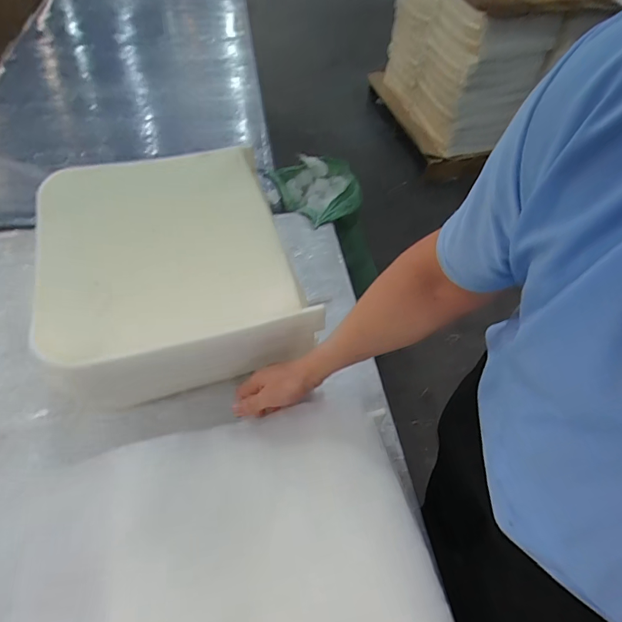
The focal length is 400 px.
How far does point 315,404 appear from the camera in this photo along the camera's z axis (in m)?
0.652

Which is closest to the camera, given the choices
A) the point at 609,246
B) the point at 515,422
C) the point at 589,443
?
the point at 609,246

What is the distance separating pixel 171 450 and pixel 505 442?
0.442 meters

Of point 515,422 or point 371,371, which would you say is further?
point 371,371

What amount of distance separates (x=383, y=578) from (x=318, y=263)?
24.49 inches

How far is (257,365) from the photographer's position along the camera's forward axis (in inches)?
27.92

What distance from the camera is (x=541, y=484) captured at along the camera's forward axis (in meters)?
0.368

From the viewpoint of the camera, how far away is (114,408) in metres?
0.674

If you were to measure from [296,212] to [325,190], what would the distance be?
5.15 inches

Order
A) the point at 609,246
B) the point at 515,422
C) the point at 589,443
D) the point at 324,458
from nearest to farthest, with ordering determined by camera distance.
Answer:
the point at 609,246 < the point at 589,443 < the point at 515,422 < the point at 324,458

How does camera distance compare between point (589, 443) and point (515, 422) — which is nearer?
point (589, 443)

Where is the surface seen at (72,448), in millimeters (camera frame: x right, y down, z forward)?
(-379, 219, 644)

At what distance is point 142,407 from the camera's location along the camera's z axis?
0.687 m

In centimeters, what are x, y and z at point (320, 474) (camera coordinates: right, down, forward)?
(1.4, 24.6, 60.7)

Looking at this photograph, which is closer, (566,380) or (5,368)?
(566,380)

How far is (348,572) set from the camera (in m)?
0.539

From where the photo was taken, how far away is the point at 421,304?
0.474m

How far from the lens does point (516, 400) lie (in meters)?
0.382

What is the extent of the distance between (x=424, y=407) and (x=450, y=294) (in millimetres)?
1061

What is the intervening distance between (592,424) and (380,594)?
0.407 meters

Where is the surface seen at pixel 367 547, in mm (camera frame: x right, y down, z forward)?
(78, 325, 557)

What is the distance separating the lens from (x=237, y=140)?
117.9 cm

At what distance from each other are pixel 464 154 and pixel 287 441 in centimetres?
197.9
